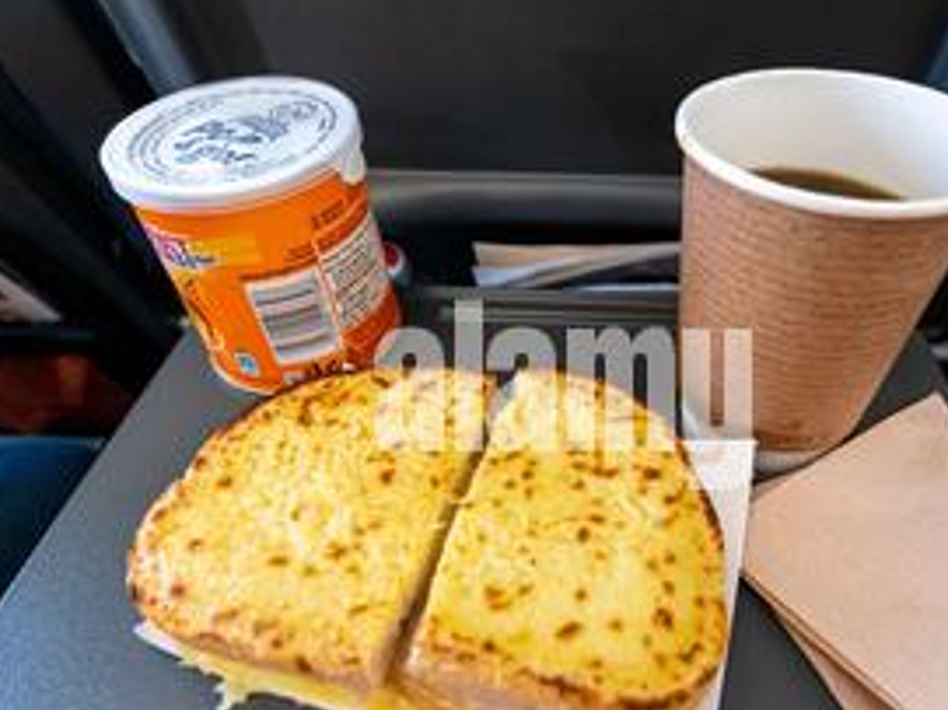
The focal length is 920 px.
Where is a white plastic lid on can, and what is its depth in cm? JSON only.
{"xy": [232, 145], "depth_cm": 25.7}
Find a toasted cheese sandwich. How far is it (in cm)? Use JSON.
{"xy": [575, 582], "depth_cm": 23.2}
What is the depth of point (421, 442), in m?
0.264
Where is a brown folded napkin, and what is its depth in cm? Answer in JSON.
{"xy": [897, 620], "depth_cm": 24.8}
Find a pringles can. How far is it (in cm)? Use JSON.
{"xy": [260, 225], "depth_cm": 24.8}
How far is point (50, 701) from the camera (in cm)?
24.3
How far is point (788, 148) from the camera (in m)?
0.265
